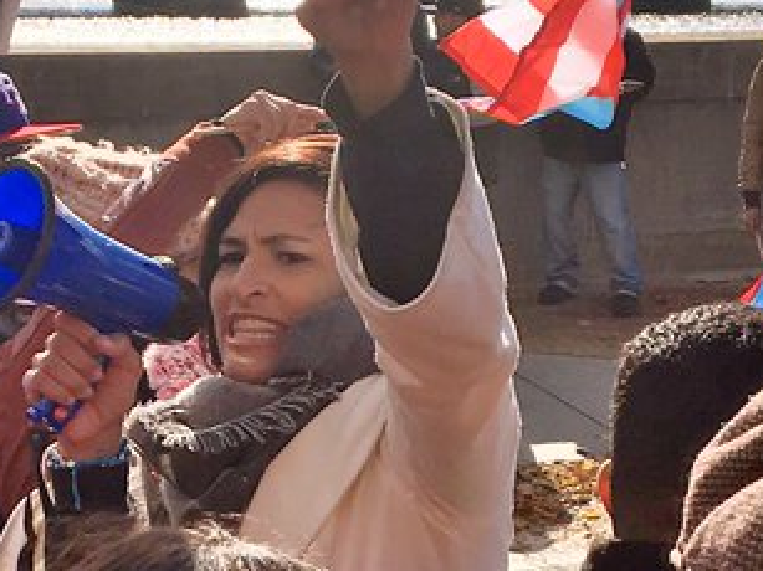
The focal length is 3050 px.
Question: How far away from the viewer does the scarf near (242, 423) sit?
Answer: 10.3 feet

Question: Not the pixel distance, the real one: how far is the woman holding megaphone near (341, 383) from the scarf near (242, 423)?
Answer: 0.4 feet

